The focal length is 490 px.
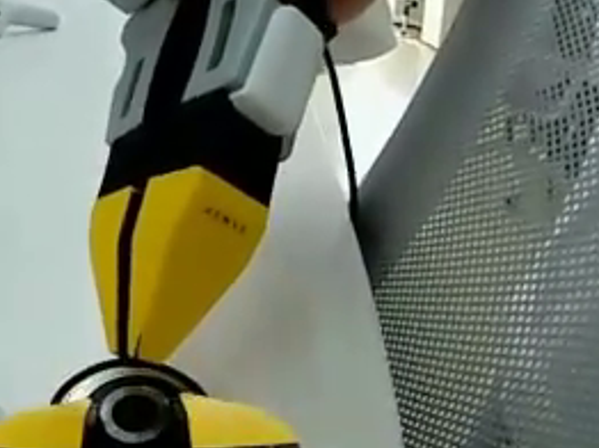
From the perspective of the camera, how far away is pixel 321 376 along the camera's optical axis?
16.7 cm

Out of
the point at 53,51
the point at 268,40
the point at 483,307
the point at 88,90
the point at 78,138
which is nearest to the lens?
the point at 268,40

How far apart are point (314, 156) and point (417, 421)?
0.187 m

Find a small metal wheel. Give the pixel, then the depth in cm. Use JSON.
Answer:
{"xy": [136, 419], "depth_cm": 12.2}

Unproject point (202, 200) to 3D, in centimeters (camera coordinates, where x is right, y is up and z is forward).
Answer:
(-2.4, 0.6, 11.8)

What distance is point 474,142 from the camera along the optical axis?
21.5 centimetres

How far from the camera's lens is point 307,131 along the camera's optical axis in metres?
0.349

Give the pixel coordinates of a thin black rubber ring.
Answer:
(88,371)

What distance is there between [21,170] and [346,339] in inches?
8.30

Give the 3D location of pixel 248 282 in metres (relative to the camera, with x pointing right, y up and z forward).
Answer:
(-0.021, -0.025, 0.204)

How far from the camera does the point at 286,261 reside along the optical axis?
0.220 m

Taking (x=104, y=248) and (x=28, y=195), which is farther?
(x=28, y=195)

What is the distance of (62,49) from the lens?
0.495 m

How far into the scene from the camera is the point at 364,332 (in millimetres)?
189

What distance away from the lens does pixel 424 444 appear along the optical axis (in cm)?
16.6

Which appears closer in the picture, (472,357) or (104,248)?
(104,248)

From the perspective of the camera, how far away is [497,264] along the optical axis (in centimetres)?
18.5

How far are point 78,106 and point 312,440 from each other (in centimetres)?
31.8

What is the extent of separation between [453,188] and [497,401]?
0.100 m
